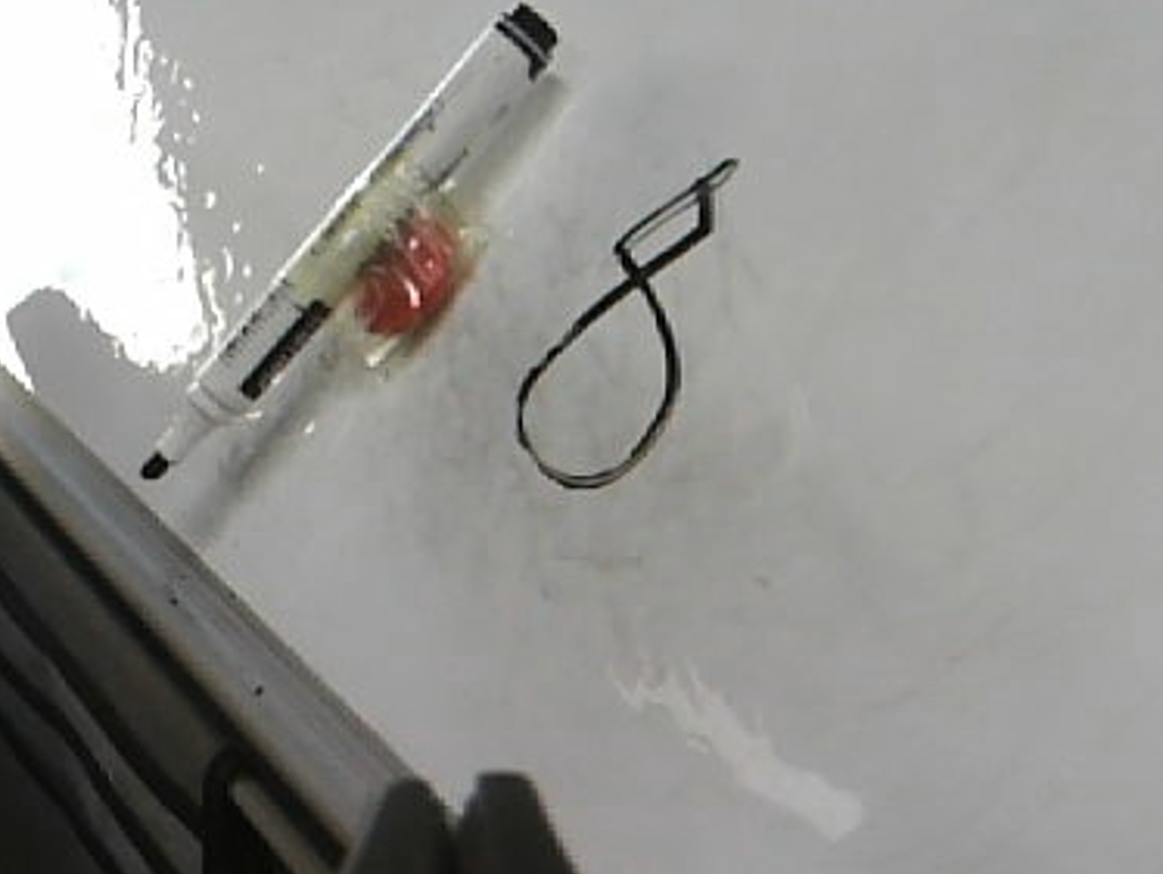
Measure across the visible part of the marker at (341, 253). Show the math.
Real size ≈ 15.1 cm
Endpoints: (150, 478), (543, 16)
Apparent size = √((543 − 150)² + (478 − 16)²) = 607 px
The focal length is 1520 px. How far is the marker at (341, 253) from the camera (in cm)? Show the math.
Distance = focal length × real size ÷ apparent size = 1520 × 15.1 ÷ 607 = 37.8 cm
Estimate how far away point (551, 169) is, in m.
0.346
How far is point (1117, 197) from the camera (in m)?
0.251
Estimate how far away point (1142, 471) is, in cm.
23.1
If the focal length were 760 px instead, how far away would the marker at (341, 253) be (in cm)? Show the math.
Distance = focal length × real size ÷ apparent size = 760 × 15.1 ÷ 607 = 18.9 cm
